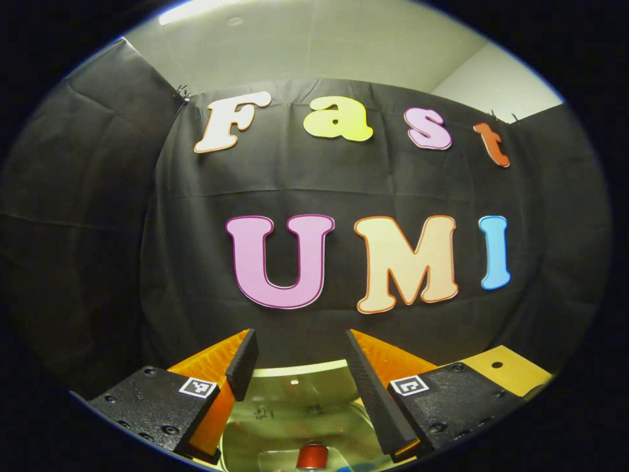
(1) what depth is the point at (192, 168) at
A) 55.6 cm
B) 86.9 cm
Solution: A
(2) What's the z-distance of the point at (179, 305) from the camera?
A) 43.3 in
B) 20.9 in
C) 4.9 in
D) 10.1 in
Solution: B
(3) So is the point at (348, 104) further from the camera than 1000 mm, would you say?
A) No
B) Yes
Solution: A
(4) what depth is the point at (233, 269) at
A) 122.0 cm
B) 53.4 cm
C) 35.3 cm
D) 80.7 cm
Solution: B
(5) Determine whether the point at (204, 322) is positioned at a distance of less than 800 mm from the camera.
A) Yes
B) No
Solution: A
